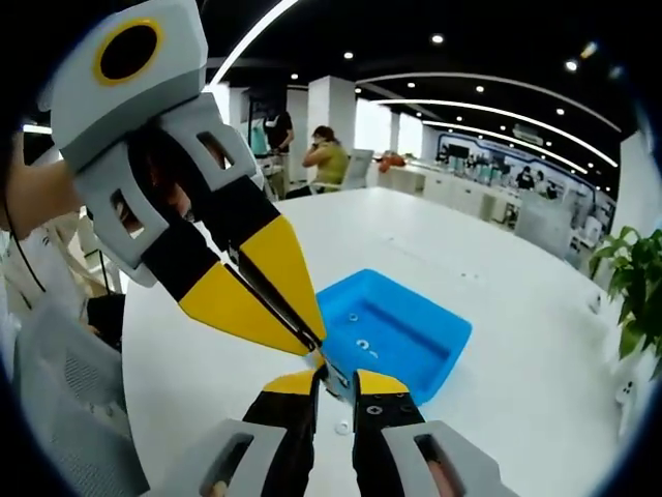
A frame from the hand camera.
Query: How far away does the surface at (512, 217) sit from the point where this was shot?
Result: 3281 mm
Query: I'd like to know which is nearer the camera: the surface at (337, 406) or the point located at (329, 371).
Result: the point located at (329, 371)
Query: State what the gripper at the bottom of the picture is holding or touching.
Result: A small, shiny metallic object
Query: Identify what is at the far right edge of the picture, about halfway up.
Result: It is a plant with green leaves.
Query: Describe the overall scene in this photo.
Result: Two grippers with grey bodies and yellow-and-black fingers meet above a white table in a large, open office. A blue tray with a few small ring-like pieces sits on the table. People, desks and bright curved ceiling lights are visible in the background.
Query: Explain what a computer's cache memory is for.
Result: It keeps frequently used data close at hand so the processor can reach it faster.
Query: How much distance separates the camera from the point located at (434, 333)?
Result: 246 mm
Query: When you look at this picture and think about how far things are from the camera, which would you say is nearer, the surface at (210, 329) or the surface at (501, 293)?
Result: the surface at (210, 329)
